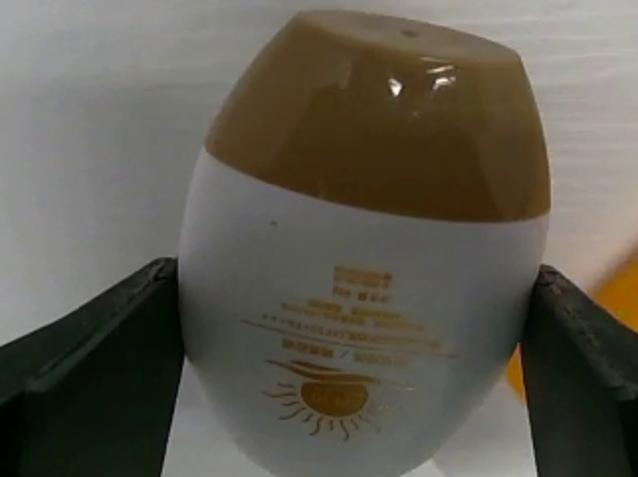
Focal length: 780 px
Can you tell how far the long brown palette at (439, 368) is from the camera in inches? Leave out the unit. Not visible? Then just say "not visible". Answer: not visible
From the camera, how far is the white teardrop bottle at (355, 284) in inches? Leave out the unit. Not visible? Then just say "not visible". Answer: 4.5
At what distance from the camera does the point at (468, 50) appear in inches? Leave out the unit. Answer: 4.9
